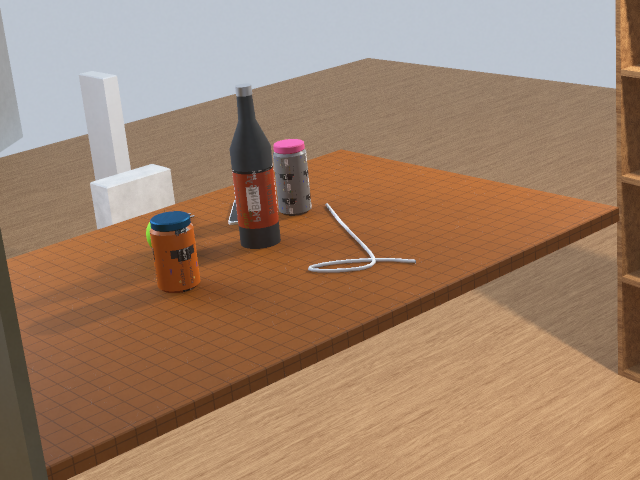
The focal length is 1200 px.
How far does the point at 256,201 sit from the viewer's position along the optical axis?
2195 millimetres

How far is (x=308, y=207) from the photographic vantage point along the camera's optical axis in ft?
7.86

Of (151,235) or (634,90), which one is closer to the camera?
(151,235)

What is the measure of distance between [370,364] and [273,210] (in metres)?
1.72

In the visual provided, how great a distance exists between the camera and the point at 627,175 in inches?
134.26

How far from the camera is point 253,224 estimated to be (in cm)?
221.1

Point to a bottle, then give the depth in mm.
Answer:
[253,177], 2180 mm

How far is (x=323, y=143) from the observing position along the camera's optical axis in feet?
21.23

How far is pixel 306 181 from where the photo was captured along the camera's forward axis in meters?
2.38

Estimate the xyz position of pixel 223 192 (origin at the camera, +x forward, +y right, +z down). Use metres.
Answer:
(2.584, -0.208, -0.102)

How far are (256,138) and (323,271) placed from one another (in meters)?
0.28

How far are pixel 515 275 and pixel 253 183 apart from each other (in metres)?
2.44

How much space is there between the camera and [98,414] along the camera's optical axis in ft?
5.42

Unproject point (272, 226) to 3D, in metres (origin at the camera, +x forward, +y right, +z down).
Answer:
(2.224, -0.088, -0.025)

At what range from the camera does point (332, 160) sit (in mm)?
2744

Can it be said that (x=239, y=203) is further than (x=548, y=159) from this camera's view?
No

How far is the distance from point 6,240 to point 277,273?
3.55 meters

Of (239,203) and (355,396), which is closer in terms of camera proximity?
(239,203)
